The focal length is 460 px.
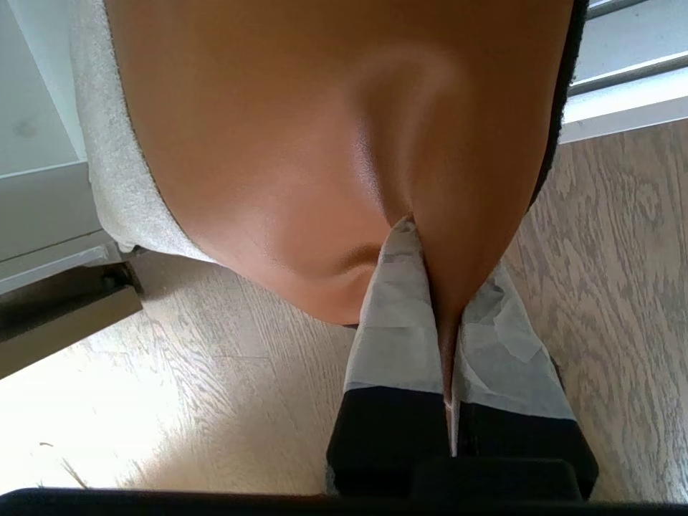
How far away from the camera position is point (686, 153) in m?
0.293

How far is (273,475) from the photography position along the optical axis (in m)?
0.778

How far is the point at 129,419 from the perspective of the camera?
3.312ft

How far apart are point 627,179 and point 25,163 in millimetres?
608

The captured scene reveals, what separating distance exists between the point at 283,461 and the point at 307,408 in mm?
150

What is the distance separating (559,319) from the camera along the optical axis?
39.3 cm

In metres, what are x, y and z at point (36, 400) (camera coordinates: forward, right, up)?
(1.287, -0.799, -0.375)

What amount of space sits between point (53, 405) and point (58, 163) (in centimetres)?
90.7

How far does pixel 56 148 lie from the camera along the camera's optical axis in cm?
57.2

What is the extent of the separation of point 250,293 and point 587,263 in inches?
16.75

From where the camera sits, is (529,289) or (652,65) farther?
(529,289)

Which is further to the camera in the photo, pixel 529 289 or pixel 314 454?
pixel 314 454

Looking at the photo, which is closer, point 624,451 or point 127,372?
point 624,451

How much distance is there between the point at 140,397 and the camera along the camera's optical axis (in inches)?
36.94

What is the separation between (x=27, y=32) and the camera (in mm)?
544

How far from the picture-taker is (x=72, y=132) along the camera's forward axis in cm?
58.0

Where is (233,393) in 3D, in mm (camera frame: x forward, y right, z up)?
(749, -172, -214)

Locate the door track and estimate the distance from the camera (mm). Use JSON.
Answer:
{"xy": [684, 65], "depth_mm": 244}
